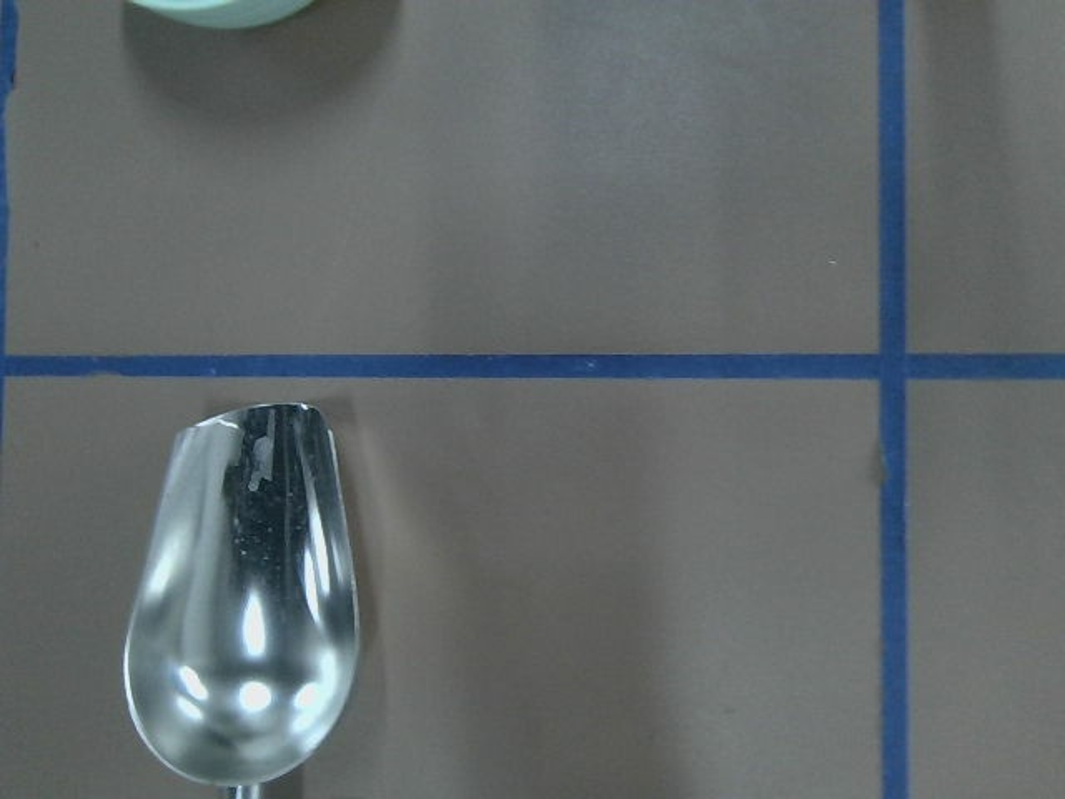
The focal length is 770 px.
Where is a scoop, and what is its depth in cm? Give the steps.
Location: (242, 640)
Endpoints: (135, 601), (355, 601)
Size in pixels = 355 - 135 = 220 px
Physical size ≈ 9.0 cm
Distance = focal length · physical size / size in pixels = 770 · 9.0 / 220 = 31.5 cm
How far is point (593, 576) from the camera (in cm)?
31.5
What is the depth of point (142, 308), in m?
0.349
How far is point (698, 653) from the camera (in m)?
0.308
